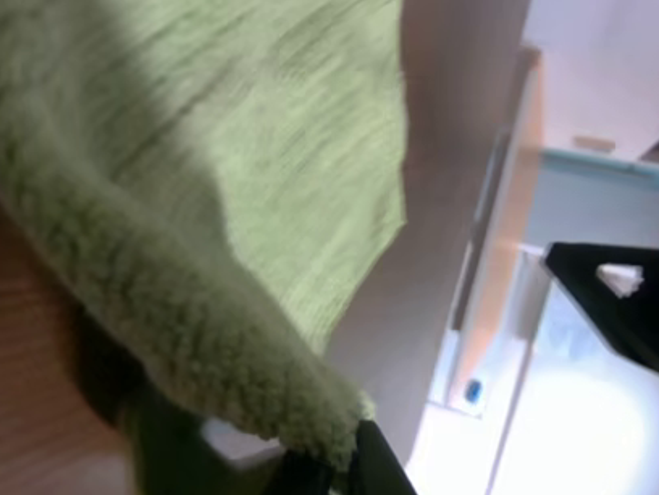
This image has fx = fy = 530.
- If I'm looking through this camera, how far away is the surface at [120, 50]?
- About 120 mm
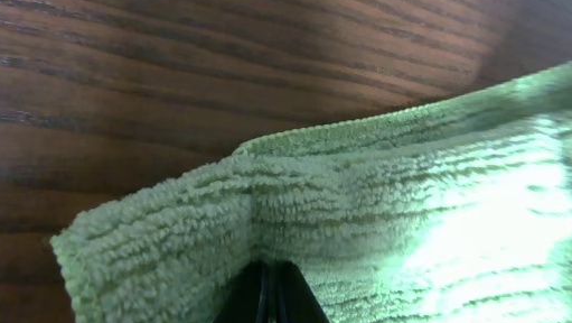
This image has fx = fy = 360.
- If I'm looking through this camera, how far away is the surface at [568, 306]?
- About 146 mm
